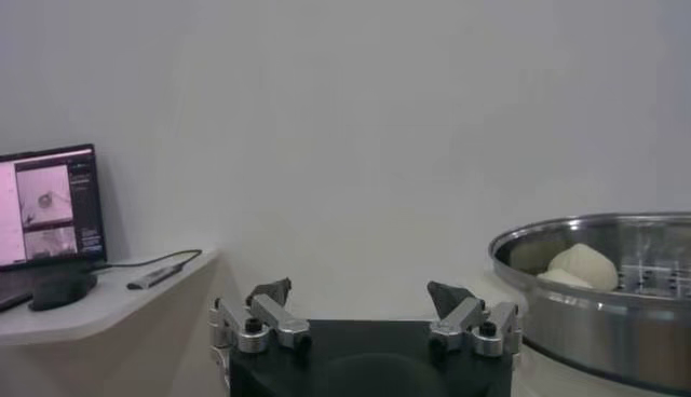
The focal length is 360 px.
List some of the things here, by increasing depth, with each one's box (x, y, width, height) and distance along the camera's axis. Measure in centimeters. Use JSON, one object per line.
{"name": "metal steamer pot", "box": [489, 213, 202, 183], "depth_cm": 25.7}
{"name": "white steamed bun", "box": [538, 269, 55, 19], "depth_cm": 41.5}
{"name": "white steamed bun", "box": [548, 244, 70, 47], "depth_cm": 43.6}
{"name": "black computer mouse", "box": [29, 273, 68, 38], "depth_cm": 51.7}
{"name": "black laptop", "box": [0, 145, 107, 156], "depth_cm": 74.8}

